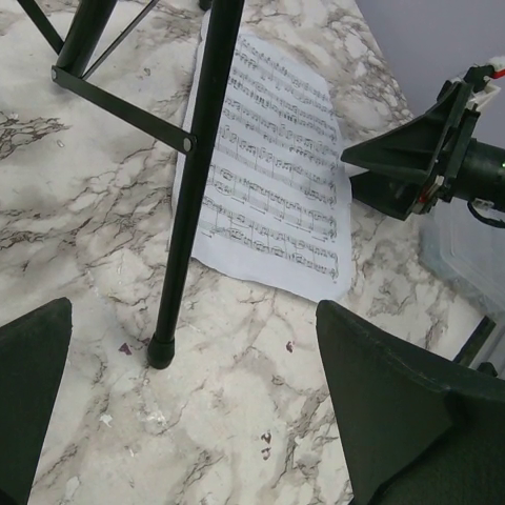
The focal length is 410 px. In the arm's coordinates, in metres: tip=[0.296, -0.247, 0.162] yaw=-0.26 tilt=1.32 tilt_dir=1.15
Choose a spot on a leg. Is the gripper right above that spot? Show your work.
Leg: at (225, 15)
Spot straight below the gripper: (78, 363)
Gap right in the image ≈ -0.005 m (as if seen from straight overhead; perspective puts the point's pixel right of the landing spot)
Gap up in the image ≈ 0.116 m
Image right, in the arm's axes = (cos(yaw), sin(yaw)) = (cos(-0.26), sin(-0.26)) = (0.966, -0.257)
Image up, in the arm's axes = (-sin(yaw), cos(yaw)) = (0.257, 0.966)
Move = gap right · image right + gap up · image up = -0.005 · (0.966, -0.257) + 0.116 · (0.257, 0.966) = (0.025, 0.113) m
Target = tip + move = (0.296, -0.247) + (0.025, 0.113) = (0.321, -0.134) m
Length of the move = √(0.025² + 0.113²) = 0.116 m
Lined up (within 0.02 m)? 0.116 ≥ 0.02, so no
